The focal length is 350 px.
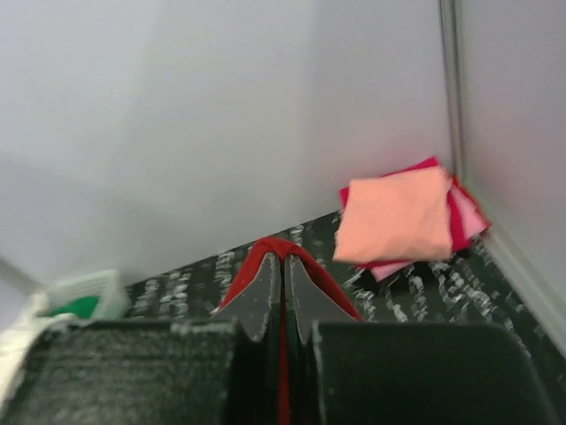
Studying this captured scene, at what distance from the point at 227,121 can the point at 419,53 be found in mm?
393

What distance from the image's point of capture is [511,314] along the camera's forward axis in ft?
1.888

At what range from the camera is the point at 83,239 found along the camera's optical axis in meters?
0.896

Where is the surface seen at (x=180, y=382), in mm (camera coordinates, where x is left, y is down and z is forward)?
(9, 15, 31)

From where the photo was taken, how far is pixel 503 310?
0.585 meters

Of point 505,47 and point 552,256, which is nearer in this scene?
point 505,47

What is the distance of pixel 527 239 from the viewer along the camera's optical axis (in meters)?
0.615

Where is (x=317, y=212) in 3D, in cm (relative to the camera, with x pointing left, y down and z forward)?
(-8.2, -1.1, 91.0)

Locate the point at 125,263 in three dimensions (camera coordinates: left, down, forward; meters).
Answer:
(0.457, 0.133, 0.975)

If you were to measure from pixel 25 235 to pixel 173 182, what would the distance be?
0.427 meters

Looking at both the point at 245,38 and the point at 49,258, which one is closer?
the point at 245,38

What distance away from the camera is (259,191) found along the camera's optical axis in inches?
33.34

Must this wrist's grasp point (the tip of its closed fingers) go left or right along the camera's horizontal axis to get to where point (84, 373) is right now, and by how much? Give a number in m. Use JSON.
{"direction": "left", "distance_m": 0.017}

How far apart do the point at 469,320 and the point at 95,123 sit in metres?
0.793

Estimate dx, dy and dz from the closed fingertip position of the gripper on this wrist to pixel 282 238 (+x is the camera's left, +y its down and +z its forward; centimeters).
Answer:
(0.9, 3.9, 76.1)

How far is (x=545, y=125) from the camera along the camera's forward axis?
1.524 ft

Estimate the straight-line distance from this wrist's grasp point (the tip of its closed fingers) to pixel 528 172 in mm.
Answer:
558

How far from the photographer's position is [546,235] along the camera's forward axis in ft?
1.819

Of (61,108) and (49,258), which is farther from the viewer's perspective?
(49,258)

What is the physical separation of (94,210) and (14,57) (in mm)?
355

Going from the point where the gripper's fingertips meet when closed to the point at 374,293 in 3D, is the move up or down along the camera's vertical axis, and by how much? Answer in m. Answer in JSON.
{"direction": "down", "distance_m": 0.137}

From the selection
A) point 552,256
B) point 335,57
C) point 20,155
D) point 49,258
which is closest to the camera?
point 552,256

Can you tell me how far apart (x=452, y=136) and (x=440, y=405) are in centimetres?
84.8

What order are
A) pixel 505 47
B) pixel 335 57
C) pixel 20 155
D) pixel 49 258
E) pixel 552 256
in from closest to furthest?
pixel 505 47 < pixel 552 256 < pixel 335 57 < pixel 20 155 < pixel 49 258

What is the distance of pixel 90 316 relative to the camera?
2.960 ft

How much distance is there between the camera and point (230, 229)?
0.926 metres

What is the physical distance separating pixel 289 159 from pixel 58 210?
0.567 m
